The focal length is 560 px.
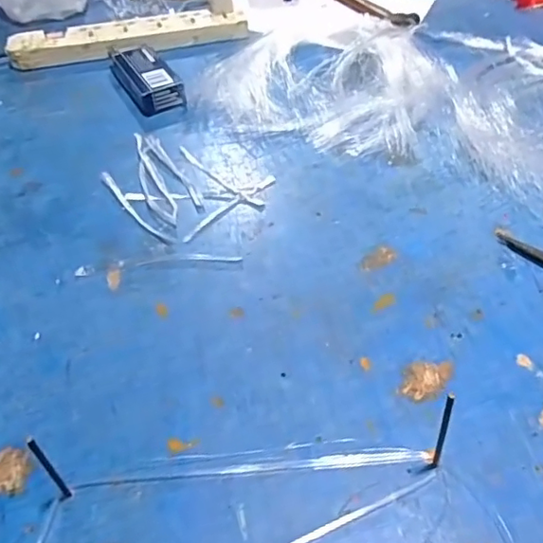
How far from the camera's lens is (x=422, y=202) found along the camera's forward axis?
53.3cm

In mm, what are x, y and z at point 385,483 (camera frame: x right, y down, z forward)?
(72, 134, 364)

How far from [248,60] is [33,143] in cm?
27.2

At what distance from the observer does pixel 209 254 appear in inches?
19.53

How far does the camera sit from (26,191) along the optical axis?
0.56m

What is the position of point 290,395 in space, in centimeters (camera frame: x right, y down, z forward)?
(1.4, 8.8, 40.5)

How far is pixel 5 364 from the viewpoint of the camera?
43.2 cm

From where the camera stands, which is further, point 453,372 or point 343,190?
point 343,190

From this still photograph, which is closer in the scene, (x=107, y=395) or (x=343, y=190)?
(x=107, y=395)

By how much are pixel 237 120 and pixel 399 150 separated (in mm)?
184

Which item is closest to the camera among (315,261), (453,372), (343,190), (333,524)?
(333,524)

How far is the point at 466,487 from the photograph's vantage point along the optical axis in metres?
0.36

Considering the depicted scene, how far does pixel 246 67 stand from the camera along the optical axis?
0.67 m

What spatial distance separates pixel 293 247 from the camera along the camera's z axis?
19.67 inches

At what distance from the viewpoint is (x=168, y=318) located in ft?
1.49

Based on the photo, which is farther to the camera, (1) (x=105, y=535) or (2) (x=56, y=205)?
(2) (x=56, y=205)

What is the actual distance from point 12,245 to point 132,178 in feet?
0.42

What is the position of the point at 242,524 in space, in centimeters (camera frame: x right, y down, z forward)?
(-1.8, 15.3, 35.2)

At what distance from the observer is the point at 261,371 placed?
419 millimetres

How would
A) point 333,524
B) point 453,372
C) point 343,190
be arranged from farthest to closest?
point 343,190
point 453,372
point 333,524

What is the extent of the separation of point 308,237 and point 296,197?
0.06 meters

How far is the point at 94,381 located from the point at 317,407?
165 mm

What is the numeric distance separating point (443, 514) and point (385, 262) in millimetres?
204
